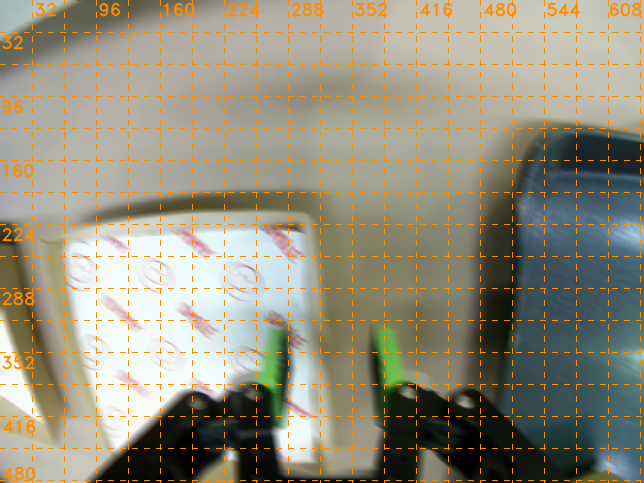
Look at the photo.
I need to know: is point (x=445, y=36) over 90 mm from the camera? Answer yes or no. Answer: Yes
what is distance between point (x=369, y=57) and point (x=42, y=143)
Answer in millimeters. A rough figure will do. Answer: That's roughly 176 mm.
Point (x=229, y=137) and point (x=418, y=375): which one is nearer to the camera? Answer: It looks like point (x=418, y=375) is nearer.
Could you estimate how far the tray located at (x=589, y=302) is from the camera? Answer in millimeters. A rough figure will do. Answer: That's 160 mm.
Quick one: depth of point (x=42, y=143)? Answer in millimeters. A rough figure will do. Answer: Its depth is about 152 mm.
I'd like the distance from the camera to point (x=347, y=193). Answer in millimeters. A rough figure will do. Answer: Somewhere near 155 mm.
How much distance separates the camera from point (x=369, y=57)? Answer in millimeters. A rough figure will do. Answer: Somewhere near 140 mm.
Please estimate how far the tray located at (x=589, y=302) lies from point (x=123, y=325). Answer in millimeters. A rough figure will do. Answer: It comes to 252 mm.
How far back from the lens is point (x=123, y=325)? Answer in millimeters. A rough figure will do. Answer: Estimated at 173 mm.
